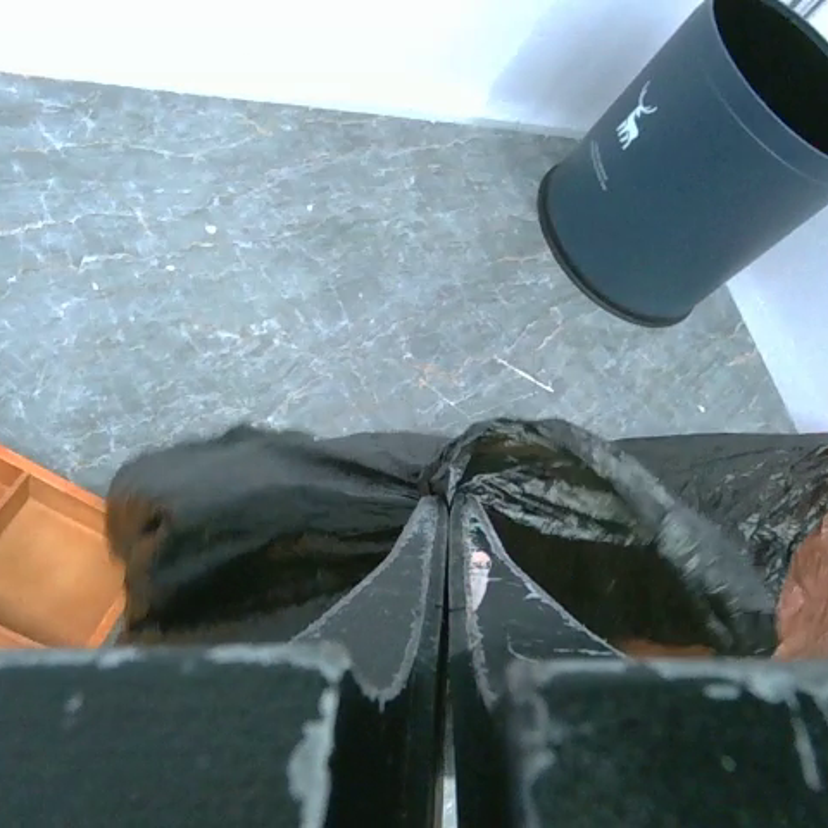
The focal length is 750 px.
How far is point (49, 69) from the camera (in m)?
0.609
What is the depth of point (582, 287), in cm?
80.5
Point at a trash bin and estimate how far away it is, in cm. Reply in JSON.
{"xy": [739, 137], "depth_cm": 62.9}
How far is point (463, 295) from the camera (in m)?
0.721
